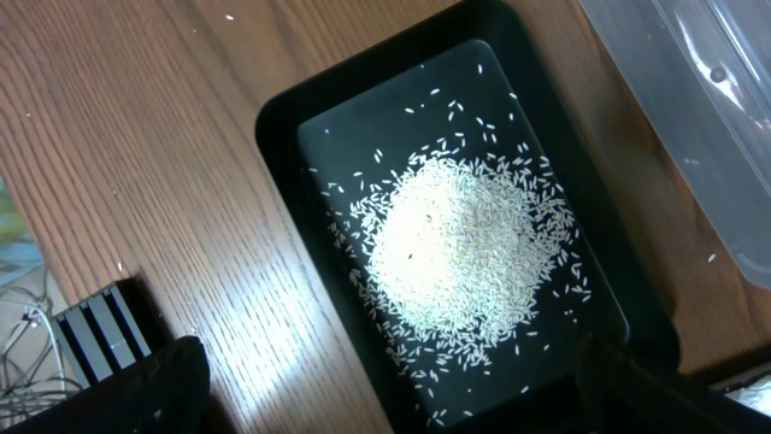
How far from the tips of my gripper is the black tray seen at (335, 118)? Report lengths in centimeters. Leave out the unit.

22.3

